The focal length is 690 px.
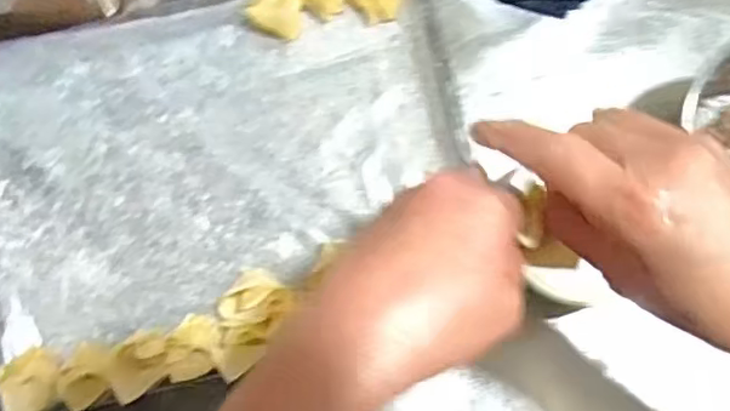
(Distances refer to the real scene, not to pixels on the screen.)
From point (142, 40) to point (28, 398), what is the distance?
0.281m

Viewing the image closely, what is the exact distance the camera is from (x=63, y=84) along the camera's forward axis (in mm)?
546

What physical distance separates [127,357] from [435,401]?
0.222m

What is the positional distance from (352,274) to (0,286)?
37.5cm

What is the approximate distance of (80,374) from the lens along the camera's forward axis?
1.623 feet

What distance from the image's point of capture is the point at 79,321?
1.703 ft

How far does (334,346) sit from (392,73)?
1.048 ft

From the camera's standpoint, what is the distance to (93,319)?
51.9 cm

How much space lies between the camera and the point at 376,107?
1.732 feet

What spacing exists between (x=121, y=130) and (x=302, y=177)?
0.148 metres

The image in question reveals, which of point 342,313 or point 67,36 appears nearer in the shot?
point 342,313

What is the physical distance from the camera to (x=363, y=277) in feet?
0.854

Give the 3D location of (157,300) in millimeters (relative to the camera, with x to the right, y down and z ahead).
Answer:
(-157, 72, 523)

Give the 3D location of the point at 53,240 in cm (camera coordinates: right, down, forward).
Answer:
(-23.9, 2.7, 53.3)

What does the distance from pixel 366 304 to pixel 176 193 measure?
322 millimetres

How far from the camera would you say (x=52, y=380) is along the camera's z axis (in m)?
0.498

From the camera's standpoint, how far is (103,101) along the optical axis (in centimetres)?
54.7

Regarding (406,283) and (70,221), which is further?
(70,221)

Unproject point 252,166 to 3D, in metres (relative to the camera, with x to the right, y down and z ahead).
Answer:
(-0.086, -0.030, 0.532)

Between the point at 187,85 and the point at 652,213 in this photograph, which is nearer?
the point at 652,213

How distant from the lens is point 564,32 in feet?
1.741
